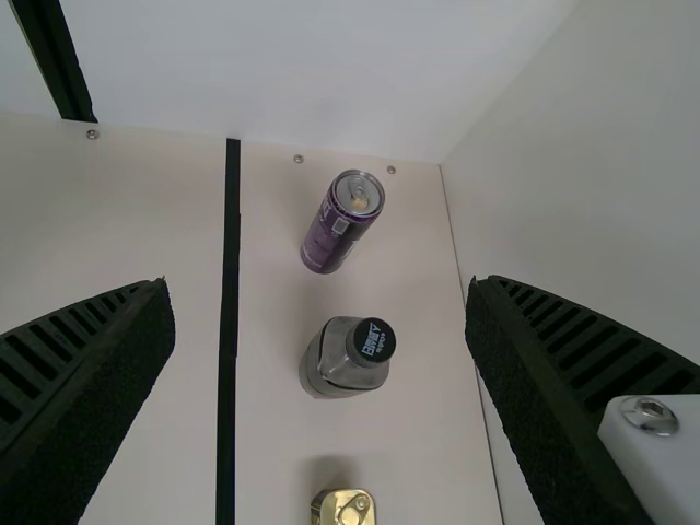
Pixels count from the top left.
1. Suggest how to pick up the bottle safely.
Grip it gently around its body and keep it upright.
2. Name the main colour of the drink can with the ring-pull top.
Purple
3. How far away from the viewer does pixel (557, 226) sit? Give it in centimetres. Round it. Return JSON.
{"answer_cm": 45}
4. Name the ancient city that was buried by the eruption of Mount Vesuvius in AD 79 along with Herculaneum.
Pompeii
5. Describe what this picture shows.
A view from between two dark gripper fingers looks down on a drink can, a bottle with a dark cap and a partly visible gold-coloured object, all standing on a pale surface with a black stripe.
